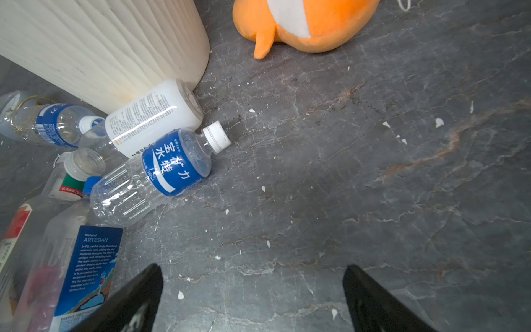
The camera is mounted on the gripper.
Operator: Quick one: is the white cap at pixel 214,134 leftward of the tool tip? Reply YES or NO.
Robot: YES
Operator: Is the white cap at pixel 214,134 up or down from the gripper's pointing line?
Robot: up
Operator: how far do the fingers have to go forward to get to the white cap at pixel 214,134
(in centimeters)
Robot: 13.8 centimeters
